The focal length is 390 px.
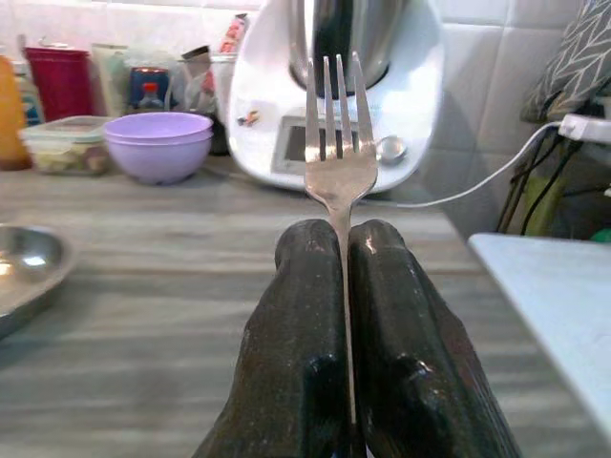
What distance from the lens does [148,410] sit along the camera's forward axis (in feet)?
0.670

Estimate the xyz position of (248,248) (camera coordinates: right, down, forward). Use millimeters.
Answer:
(-57, 25, 379)

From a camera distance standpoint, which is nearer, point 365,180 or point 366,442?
point 366,442

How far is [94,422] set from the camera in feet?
0.645

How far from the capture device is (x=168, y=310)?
283mm

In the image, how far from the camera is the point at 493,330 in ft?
0.928

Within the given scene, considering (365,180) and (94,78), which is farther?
(94,78)

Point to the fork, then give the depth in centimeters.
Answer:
(341, 176), 12.3 centimeters

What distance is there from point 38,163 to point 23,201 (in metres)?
0.102

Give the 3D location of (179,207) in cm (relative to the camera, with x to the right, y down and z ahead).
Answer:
(-15.2, -1.8, 46.2)

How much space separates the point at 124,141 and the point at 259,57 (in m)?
0.232

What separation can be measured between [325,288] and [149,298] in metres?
0.263

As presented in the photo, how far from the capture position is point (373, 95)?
532mm

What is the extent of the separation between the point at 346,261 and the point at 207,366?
173 mm

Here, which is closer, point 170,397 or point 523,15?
point 170,397

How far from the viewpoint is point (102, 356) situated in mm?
237

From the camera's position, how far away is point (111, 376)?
0.224m

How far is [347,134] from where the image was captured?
0.445ft
